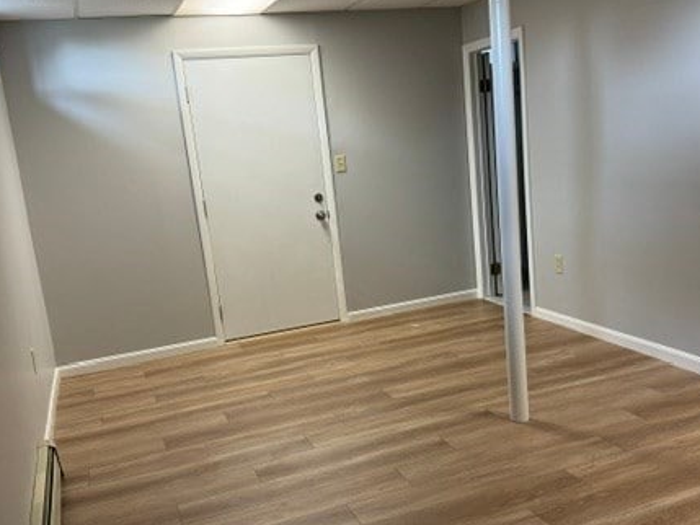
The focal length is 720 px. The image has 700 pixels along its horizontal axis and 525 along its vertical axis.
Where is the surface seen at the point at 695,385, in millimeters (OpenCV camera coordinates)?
(1785, 635, 3615)

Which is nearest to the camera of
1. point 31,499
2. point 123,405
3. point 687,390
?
point 31,499

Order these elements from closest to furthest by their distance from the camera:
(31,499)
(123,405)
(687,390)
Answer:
(31,499) < (687,390) < (123,405)

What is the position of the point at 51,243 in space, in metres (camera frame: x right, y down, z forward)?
(-1.97, -0.12, 4.89)

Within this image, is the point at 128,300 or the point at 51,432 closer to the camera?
the point at 51,432

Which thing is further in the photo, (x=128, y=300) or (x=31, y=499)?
(x=128, y=300)

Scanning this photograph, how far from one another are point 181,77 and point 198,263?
1.29 meters

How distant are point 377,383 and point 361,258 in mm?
1663

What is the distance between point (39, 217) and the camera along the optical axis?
487cm

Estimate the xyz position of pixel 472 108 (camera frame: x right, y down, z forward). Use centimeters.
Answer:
(97, -122, 572)

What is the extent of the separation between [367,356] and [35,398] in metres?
2.04

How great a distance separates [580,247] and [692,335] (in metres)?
1.04

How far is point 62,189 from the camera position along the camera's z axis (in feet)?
16.0

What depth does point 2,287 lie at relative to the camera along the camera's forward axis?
119 inches

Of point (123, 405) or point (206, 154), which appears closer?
point (123, 405)

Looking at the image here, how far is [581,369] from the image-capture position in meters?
4.05

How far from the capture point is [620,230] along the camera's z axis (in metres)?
4.24

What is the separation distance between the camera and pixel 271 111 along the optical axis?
5317mm

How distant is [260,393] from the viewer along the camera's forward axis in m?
4.23

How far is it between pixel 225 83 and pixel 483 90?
77.3 inches

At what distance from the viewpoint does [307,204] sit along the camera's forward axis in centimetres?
547

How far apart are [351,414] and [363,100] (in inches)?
106

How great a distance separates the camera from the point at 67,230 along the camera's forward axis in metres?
4.92
